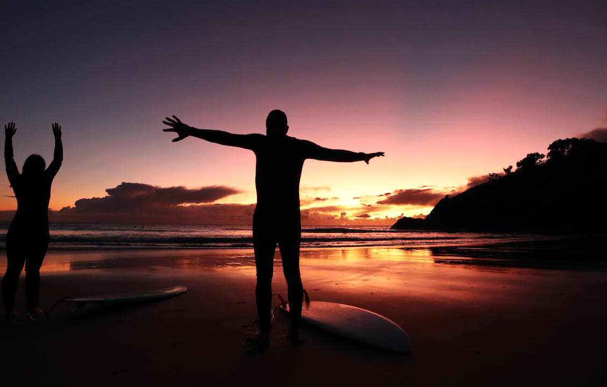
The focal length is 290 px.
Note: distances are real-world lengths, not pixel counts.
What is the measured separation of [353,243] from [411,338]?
19.0m

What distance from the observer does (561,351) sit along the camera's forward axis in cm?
276

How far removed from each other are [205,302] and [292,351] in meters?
2.20

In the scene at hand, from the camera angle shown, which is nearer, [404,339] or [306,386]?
[306,386]

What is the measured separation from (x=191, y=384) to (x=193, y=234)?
30365 millimetres

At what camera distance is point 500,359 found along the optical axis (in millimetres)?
2578

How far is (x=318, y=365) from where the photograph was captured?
2440 millimetres

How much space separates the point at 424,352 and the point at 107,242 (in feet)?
67.1

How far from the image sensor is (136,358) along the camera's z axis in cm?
251

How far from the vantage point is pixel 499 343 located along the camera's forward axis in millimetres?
2936

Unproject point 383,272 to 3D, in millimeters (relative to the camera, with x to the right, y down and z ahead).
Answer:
(2009, 2000, 7528)

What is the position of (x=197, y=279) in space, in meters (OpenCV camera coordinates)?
(-2.28, 1.86, 6.27)

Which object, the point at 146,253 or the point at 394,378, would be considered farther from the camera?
the point at 146,253

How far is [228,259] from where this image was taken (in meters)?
10.3

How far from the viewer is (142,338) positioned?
2951 millimetres

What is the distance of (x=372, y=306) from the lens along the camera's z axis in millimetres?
4333

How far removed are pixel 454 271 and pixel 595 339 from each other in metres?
4.85

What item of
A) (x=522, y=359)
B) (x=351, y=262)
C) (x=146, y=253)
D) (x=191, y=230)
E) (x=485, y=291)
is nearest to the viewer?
(x=522, y=359)

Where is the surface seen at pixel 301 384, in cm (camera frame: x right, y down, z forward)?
(-2, 137, 214)

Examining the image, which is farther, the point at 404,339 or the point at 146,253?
the point at 146,253

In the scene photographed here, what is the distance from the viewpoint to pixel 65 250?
1258 centimetres

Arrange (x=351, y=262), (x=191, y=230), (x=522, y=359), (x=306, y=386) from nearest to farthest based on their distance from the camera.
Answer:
1. (x=306, y=386)
2. (x=522, y=359)
3. (x=351, y=262)
4. (x=191, y=230)

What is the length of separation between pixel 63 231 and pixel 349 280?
115 ft
